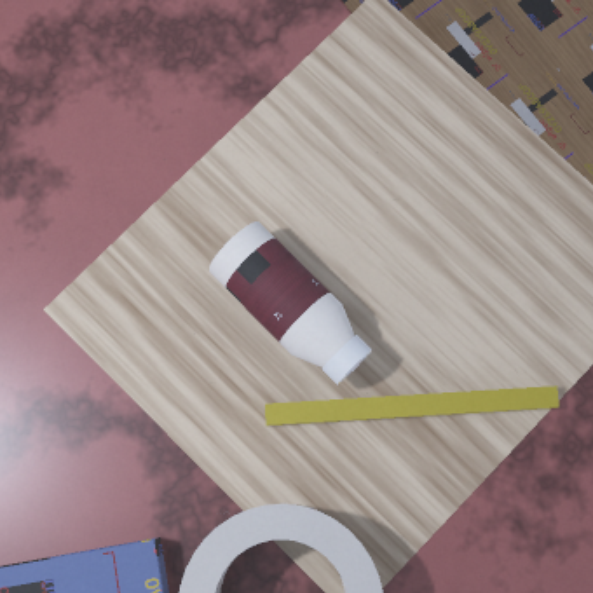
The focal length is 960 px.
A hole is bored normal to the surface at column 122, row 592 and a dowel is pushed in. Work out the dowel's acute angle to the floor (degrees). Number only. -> 90
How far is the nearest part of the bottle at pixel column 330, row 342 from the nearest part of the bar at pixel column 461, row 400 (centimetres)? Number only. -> 1.1
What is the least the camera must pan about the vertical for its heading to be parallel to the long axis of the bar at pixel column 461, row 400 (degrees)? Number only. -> 87
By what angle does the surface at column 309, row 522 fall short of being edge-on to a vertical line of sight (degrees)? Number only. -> 90
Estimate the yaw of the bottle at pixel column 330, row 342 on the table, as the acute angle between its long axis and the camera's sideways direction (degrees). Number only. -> 46
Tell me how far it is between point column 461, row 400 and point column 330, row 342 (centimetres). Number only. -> 9.2
